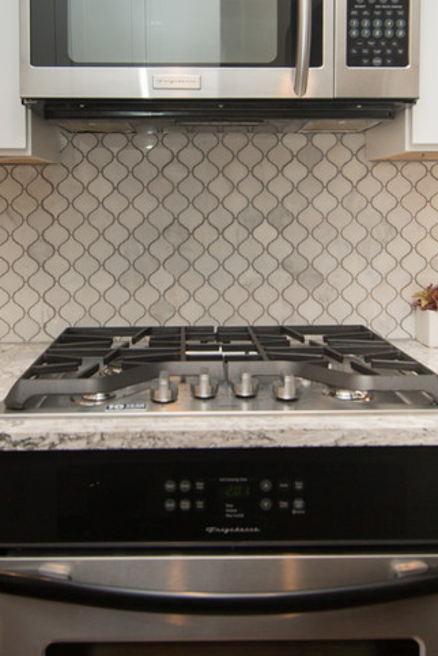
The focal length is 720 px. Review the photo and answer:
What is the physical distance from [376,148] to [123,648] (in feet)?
3.77

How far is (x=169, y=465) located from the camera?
120cm

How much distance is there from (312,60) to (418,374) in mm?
628

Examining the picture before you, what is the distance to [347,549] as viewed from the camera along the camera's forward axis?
123 cm

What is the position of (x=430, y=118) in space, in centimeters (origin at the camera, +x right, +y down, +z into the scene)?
(43, -43, 142)

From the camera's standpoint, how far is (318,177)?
1.76 metres

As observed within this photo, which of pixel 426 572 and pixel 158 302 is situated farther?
pixel 158 302

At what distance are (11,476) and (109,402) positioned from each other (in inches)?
7.5

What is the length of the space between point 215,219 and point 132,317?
316 millimetres

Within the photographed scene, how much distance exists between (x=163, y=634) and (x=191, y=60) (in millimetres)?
993

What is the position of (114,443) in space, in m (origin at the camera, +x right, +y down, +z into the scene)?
(-0.16, 0.17, 1.18)

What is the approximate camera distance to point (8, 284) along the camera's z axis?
1781mm

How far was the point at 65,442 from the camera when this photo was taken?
3.84 ft

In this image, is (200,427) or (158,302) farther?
(158,302)

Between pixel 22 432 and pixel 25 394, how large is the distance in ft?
0.34

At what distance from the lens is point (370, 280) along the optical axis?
1.81 meters

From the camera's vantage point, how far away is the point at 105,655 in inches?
50.1

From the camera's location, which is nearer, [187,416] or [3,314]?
[187,416]

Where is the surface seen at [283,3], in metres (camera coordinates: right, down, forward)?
(0.13, -0.63, 1.33)

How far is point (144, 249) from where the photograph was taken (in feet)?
5.81

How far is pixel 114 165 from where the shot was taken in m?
1.73
